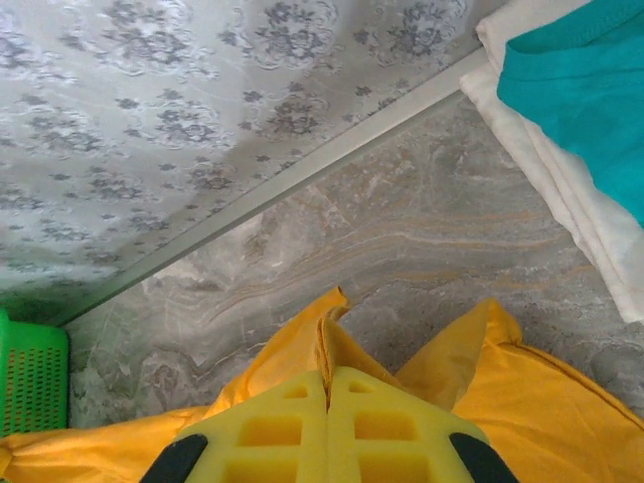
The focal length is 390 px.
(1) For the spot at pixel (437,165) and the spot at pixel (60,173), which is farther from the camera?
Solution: That's the spot at pixel (60,173).
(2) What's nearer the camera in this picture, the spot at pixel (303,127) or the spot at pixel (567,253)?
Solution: The closer one is the spot at pixel (567,253).
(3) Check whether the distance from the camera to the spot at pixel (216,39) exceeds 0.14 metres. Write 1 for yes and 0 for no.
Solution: 1
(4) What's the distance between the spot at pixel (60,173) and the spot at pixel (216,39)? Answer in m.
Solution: I get 0.193 metres.
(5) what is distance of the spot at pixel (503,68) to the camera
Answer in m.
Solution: Roughly 0.225 metres.
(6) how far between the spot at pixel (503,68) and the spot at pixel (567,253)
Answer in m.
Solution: Roughly 0.112 metres in a straight line.
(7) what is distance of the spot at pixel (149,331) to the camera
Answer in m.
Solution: 0.484 metres from the camera.
